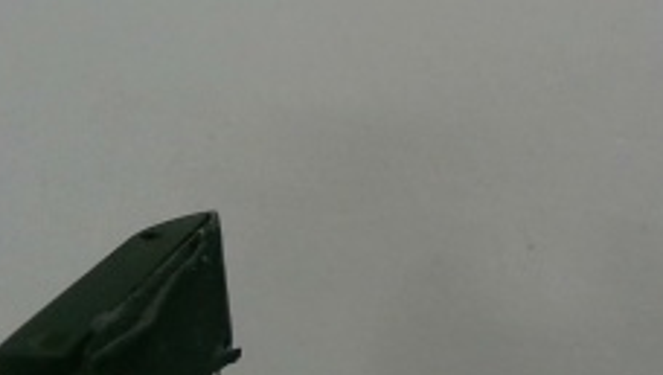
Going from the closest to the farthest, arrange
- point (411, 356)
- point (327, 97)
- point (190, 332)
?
point (190, 332) → point (411, 356) → point (327, 97)

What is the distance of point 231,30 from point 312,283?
0.095 meters

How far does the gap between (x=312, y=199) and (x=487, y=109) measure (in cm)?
5.5

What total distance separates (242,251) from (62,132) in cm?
6.9

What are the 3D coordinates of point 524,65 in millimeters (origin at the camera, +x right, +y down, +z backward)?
(57, -36, -182)

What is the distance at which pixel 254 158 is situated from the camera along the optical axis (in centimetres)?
17.6

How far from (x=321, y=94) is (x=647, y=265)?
3.97 inches

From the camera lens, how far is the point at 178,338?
8.1 centimetres

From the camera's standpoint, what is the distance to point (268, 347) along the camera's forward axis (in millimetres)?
143

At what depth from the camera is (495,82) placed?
0.590 feet

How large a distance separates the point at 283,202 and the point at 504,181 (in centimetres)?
5.7

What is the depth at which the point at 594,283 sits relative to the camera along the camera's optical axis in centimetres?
13.9

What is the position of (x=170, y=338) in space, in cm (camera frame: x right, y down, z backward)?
(-1.9, 1.8, -7.9)

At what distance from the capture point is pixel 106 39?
0.697 feet

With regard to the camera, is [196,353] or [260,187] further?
[260,187]

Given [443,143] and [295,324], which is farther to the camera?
[443,143]

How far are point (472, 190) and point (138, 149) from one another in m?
0.091

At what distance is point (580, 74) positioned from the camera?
177 mm

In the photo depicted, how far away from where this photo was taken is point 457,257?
149 mm

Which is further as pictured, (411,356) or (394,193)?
(394,193)

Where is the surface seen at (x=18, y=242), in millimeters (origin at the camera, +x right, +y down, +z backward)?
(-76, 14, -170)

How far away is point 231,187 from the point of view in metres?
0.171

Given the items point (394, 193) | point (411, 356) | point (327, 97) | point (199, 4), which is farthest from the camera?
point (199, 4)
